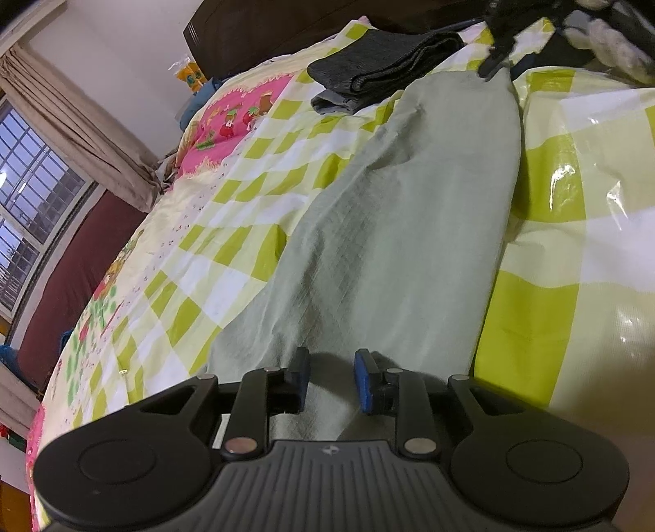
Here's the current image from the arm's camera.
[request] Compute the depth of the dark headboard located at <286, 29> in camera coordinates. (Unit: cm) Return JSON.
[reply] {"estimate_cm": 76.4}
[request] Which is at a greater distance from the camera, pixel <93, 327> or pixel <97, 100>? Return JSON.
[reply] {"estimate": "pixel <97, 100>"}
[request] Does pixel <195, 100> appear deeper in the image than pixel <495, 302>? Return JSON.
[reply] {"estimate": true}
